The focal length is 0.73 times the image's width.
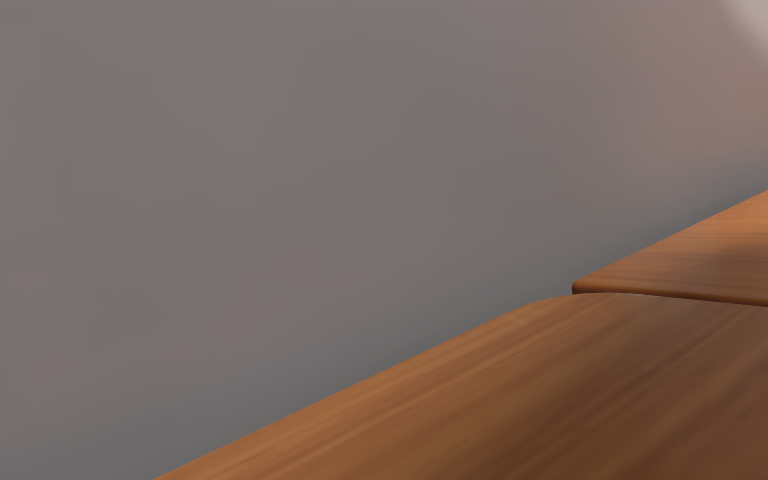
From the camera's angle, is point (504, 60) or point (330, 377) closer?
point (330, 377)

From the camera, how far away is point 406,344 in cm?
17.0

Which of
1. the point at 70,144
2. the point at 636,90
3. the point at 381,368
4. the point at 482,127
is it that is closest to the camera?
the point at 70,144

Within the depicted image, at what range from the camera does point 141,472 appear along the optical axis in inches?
4.98

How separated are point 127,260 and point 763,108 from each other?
1.094ft

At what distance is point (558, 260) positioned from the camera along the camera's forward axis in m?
0.211

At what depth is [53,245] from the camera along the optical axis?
0.380ft

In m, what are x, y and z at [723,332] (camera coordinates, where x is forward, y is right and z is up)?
(0.123, 0.074, -0.020)

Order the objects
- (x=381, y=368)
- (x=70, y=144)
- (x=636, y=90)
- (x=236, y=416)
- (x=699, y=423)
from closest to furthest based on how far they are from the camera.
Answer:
1. (x=699, y=423)
2. (x=70, y=144)
3. (x=236, y=416)
4. (x=381, y=368)
5. (x=636, y=90)

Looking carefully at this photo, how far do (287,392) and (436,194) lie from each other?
0.240ft

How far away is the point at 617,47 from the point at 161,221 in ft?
0.630

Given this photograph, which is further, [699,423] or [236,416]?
[236,416]

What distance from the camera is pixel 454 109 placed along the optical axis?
17.9cm

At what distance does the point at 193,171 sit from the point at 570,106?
144 millimetres

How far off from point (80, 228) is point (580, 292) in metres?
0.139

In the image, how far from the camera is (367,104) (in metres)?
0.160

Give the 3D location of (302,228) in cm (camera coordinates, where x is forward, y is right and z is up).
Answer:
(14.9, -2.1, 0.3)

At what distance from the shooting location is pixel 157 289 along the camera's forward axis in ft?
0.420

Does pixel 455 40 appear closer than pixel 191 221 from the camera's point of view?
No

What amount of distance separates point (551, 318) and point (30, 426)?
123 millimetres

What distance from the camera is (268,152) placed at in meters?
0.143

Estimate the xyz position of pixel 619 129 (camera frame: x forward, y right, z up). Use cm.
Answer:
(23.2, 9.6, 4.5)

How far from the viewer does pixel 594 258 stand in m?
0.224
